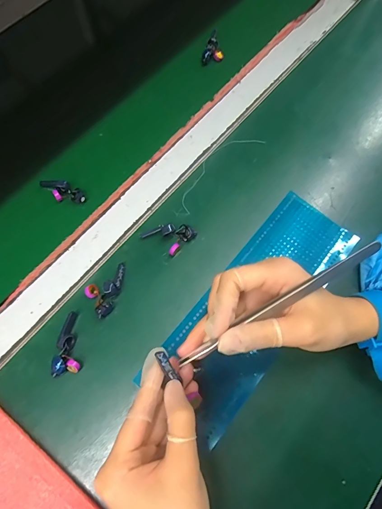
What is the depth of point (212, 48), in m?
0.413
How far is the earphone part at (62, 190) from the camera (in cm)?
34.5
